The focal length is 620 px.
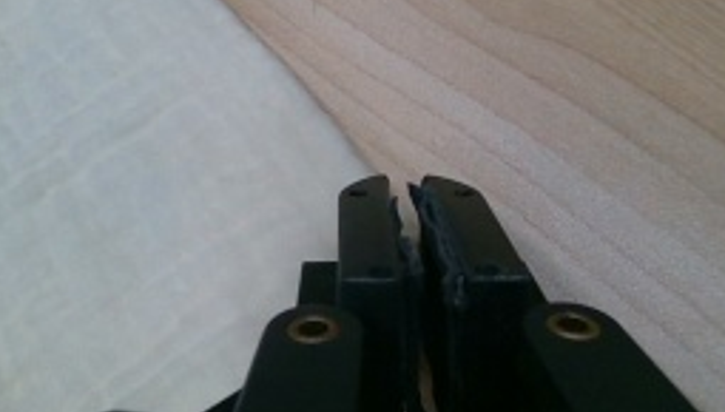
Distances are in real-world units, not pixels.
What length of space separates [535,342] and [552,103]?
71 millimetres

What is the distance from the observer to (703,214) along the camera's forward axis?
113mm

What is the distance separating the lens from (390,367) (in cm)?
7.6

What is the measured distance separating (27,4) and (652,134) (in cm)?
14.8

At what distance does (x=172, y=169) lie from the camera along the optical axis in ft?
0.419

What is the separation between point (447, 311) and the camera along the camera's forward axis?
7.5cm

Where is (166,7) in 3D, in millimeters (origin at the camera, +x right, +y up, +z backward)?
(-47, 48, -146)

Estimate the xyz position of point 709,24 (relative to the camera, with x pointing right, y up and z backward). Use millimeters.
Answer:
(73, 38, -129)

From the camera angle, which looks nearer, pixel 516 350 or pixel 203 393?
pixel 516 350

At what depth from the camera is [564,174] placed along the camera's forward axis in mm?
119

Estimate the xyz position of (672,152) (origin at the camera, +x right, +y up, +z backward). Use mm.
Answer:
(59, 10, -119)

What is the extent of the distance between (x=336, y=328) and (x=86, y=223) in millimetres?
77

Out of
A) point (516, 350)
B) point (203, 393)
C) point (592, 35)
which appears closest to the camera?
point (516, 350)

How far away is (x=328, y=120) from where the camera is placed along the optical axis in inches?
5.07

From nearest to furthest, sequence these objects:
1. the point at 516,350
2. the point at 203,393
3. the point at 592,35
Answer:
the point at 516,350 < the point at 203,393 < the point at 592,35

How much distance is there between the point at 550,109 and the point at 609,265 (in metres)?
0.034

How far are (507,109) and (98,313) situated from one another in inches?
3.53

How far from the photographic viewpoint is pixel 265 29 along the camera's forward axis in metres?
0.140

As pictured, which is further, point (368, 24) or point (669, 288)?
point (368, 24)

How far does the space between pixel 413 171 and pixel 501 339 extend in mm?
54

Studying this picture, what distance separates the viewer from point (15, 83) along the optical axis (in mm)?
141

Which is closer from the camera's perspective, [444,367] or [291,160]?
[444,367]

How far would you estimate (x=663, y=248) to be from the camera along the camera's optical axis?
0.112m
